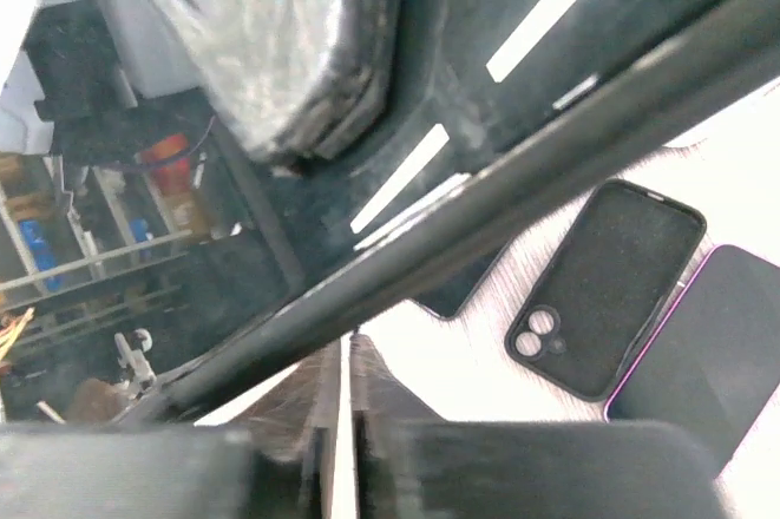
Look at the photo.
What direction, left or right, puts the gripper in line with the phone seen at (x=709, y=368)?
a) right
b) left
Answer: a
